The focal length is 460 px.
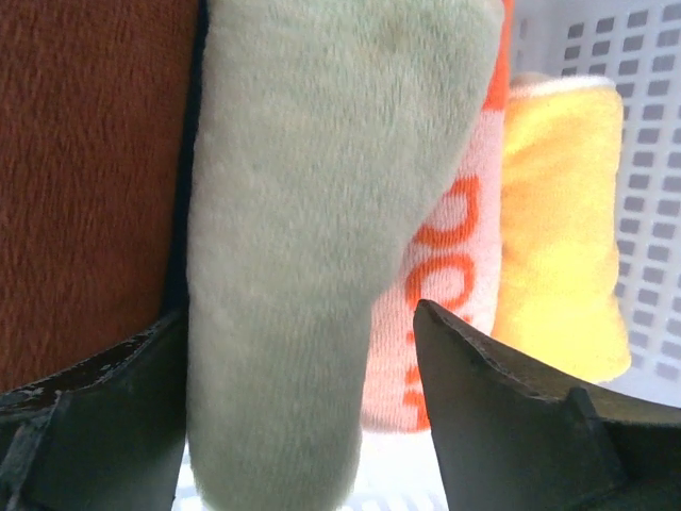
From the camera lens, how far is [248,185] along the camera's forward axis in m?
0.098

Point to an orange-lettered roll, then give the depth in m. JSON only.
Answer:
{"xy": [450, 266], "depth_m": 0.161}

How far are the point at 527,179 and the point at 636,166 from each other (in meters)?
0.083

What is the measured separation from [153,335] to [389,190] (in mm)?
65

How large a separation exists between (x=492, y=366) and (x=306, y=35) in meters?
0.076

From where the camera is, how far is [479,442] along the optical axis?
3.75 inches

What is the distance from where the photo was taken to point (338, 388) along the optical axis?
0.371 feet

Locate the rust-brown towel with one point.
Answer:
[19,192]

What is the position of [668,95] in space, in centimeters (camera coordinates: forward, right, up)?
(22.6, 15.6, 7.7)

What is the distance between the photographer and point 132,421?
8.8cm

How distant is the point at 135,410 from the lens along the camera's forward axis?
8.9 cm

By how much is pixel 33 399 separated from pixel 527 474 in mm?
80

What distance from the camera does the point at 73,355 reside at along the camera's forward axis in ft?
0.346

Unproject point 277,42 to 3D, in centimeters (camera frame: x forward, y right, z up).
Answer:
(9.2, -1.3, 4.3)

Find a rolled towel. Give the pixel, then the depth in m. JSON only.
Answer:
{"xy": [317, 213], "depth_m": 0.100}

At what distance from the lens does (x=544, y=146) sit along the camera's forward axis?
0.190m

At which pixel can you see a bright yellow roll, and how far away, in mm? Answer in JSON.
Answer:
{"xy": [562, 234], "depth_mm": 200}

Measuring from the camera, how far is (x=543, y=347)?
0.691ft

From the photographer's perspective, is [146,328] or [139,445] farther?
[146,328]

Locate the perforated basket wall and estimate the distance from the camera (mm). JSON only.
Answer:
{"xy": [668, 160], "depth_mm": 228}

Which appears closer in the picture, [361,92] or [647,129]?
[361,92]

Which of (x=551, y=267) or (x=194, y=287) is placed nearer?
(x=194, y=287)
